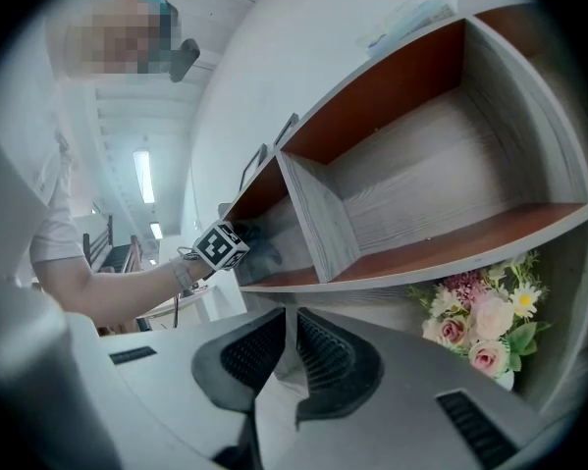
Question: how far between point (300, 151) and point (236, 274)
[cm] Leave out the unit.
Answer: 36

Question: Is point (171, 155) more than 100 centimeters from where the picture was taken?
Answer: yep

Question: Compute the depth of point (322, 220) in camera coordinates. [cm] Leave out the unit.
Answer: 22

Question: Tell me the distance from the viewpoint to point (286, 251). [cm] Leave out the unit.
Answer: 45

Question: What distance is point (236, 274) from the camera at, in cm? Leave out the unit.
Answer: 41

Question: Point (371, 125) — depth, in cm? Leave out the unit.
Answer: 20

